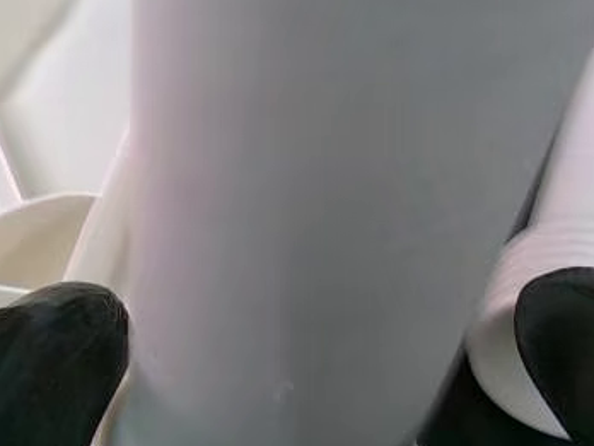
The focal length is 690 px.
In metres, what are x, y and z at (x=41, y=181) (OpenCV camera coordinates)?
(-0.081, -0.013, 0.216)

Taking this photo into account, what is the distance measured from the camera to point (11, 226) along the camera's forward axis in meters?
0.187

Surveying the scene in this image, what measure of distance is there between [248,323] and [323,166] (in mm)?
22

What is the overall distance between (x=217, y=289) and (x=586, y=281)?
4.8 cm

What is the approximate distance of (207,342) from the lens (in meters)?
0.079

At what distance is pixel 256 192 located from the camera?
64 millimetres

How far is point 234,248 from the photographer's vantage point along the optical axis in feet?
0.230

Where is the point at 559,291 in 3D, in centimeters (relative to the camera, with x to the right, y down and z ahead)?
(3.4, 0.9, 9.0)

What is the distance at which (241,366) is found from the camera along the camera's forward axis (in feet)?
0.251

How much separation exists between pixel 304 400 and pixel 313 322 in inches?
0.46

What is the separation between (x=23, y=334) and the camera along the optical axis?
0.238 ft

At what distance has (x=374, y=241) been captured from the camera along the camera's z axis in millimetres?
66

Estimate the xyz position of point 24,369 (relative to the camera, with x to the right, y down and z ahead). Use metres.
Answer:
(-0.028, 0.015, 0.068)

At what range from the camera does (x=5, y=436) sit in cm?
6.2

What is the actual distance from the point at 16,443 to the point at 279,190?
0.113ft

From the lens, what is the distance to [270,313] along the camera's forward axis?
7.1 centimetres
